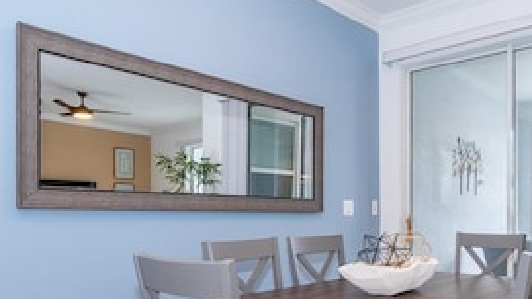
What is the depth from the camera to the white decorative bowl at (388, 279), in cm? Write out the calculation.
Opposite edges: (338, 271), (437, 266)
True span across the line of sight ≈ 37.3 cm
Span in the image = √((437 - 338)² + (271 - 266)²) = 99 px
Focal length ≈ 490 px
Distance from the camera = focal length × true span / span in the image = 490 × 37.3 / 99 = 184.6 cm
